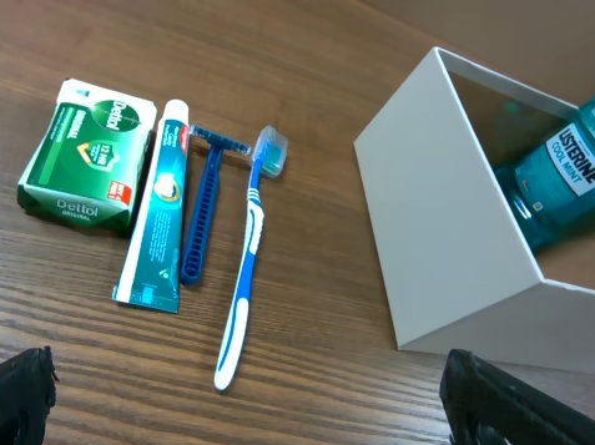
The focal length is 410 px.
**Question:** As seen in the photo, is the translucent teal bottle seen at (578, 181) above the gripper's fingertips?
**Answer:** yes

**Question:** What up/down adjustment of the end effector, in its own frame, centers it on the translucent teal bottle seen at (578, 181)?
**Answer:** 1.2 inches down

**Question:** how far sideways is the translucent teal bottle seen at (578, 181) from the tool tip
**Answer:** 9.8 inches right

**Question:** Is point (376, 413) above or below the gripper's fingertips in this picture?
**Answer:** below

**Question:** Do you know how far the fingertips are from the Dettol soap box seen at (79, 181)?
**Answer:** roughly 5.9 inches

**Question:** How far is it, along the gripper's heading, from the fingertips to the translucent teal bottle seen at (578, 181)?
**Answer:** roughly 8.6 inches

